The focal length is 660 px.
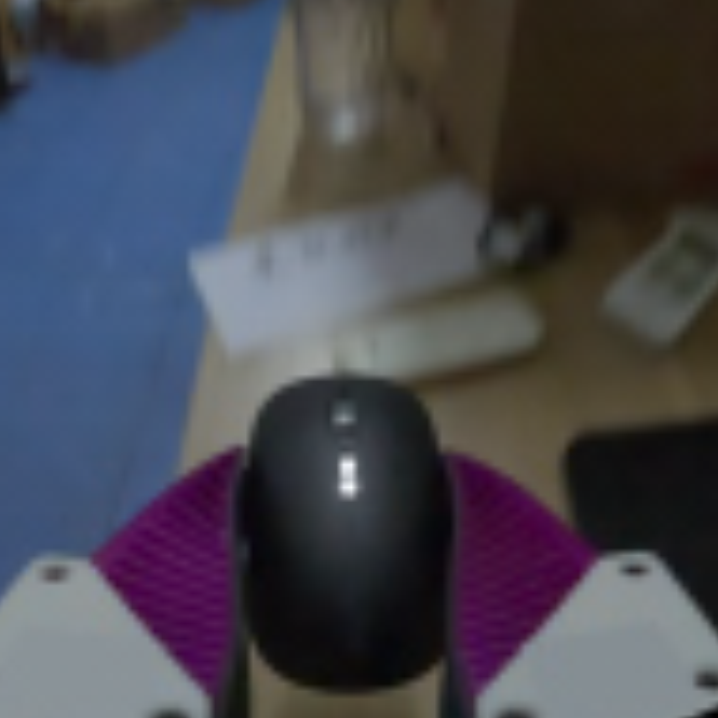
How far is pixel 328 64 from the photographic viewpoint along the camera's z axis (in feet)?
1.556

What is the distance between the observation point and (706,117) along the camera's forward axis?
42.7cm

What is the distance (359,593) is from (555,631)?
46mm

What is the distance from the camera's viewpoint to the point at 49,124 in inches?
76.52

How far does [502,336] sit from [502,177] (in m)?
0.140

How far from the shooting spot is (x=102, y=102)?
2.058 metres

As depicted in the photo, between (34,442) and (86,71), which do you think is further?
(86,71)

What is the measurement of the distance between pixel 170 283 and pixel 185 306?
0.285ft

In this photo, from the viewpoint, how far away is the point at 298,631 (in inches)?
4.93

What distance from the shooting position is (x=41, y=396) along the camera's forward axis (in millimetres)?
1221

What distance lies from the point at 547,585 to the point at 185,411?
1.184 m

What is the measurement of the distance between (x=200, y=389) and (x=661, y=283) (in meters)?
0.294

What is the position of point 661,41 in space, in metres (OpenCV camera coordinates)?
(0.209, -0.202, 0.375)

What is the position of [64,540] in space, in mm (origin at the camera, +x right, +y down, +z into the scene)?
(-487, 332, 1021)

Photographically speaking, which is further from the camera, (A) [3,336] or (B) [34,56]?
(B) [34,56]

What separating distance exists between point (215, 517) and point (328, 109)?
17.62 inches

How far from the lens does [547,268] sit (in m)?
0.435

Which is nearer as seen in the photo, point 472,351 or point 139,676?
point 139,676

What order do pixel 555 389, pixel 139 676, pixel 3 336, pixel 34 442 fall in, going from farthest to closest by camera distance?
pixel 3 336 > pixel 34 442 > pixel 555 389 > pixel 139 676

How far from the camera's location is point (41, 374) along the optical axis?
1.263m

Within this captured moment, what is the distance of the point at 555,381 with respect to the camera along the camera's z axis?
0.370 metres

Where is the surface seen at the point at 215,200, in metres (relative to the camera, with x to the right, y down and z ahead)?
(-0.381, -0.412, 1.686)

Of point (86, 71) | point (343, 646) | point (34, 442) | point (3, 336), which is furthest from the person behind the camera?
point (86, 71)
